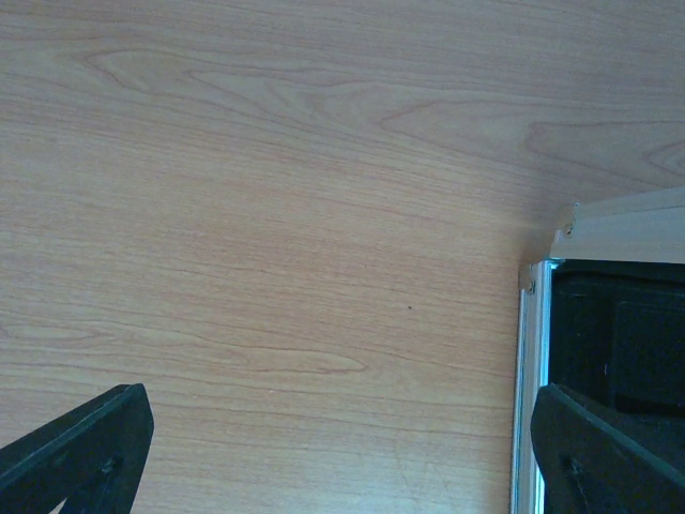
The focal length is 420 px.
Input: depth from camera for the surface at x=244, y=282
Give it in cm. No need to be exact. Answer in JSON.
Output: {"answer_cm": 27}
Input: depth from camera for the surface at x=91, y=177
Give it in cm. No need to be exact. Answer in JSON.
Output: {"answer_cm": 27}
Input: depth from camera for the surface at x=229, y=468
Give it in cm. No need to be exact. Answer in JSON.
Output: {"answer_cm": 25}
